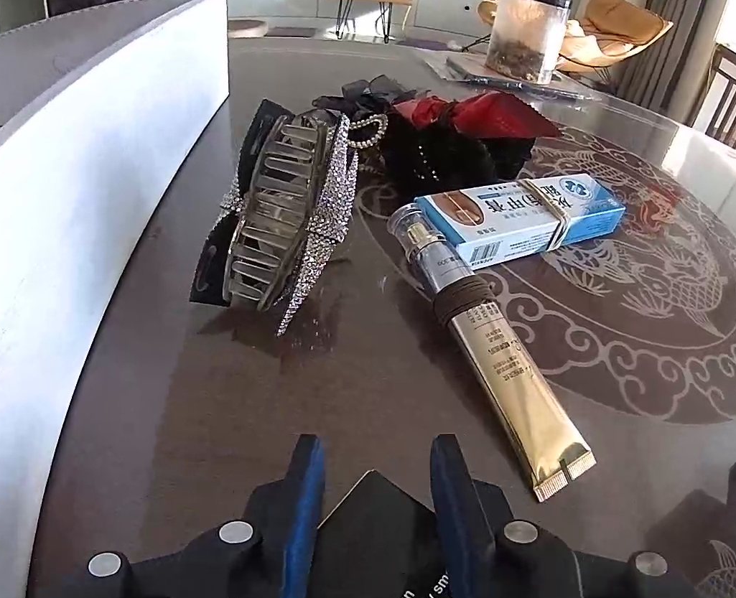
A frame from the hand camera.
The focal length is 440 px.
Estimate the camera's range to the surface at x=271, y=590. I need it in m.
Around 0.060 m
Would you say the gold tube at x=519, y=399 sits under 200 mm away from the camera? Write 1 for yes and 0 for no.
1
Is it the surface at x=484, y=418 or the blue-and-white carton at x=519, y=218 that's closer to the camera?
The surface at x=484, y=418
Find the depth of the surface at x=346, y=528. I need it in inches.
Around 4.7 in
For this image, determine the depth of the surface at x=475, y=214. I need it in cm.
Around 21.4 cm
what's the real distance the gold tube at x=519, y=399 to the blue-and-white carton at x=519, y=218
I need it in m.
Around 0.102 m
